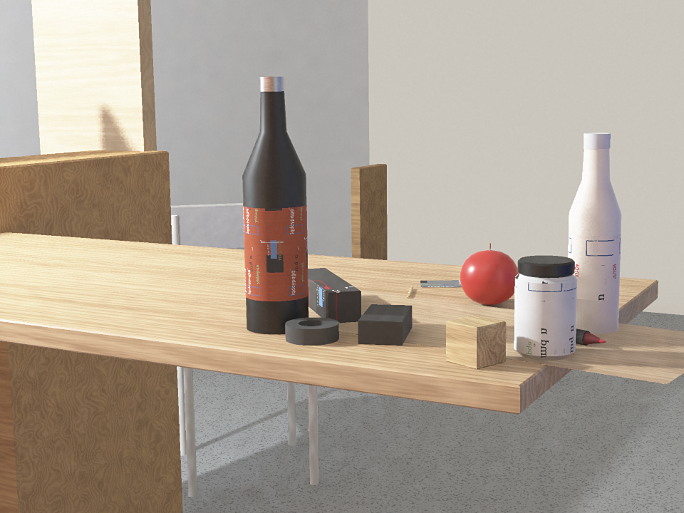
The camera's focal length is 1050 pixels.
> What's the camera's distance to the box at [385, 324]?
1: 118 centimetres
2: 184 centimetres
1
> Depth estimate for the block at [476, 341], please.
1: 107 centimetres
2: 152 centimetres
1
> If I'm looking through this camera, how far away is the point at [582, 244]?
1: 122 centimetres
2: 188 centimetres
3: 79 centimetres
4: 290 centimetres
1
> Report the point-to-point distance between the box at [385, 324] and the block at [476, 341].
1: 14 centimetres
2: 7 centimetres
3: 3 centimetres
1
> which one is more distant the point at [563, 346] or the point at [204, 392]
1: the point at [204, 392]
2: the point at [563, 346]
1
